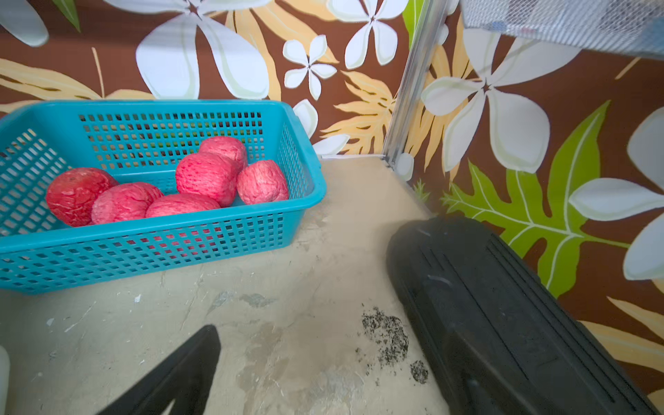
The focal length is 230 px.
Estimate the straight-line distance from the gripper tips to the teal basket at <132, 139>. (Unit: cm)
Estimated at 43.6cm.
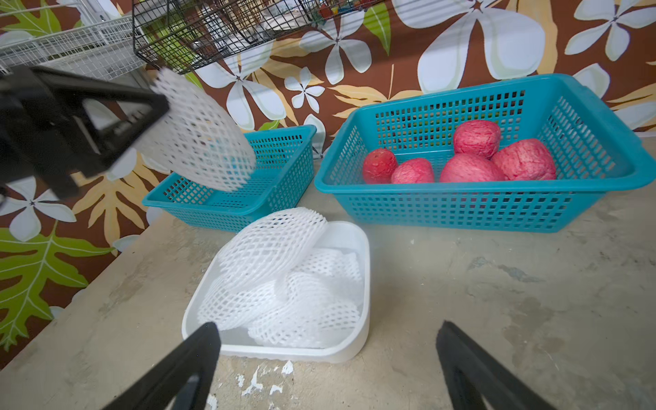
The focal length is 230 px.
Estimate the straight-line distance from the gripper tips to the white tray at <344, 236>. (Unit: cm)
Estimated at 24.1cm.
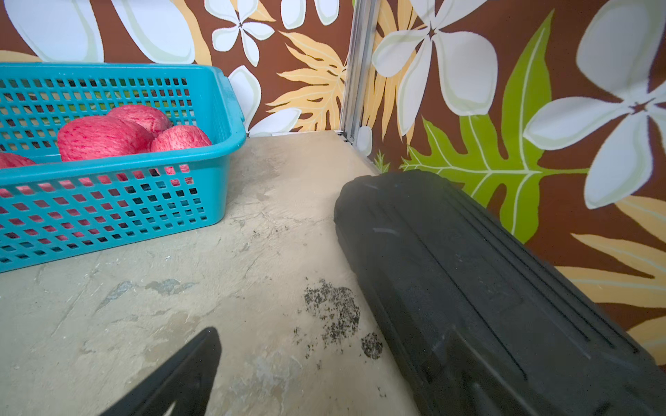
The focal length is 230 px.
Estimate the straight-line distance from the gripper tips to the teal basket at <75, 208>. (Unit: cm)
Estimated at 23.3cm.
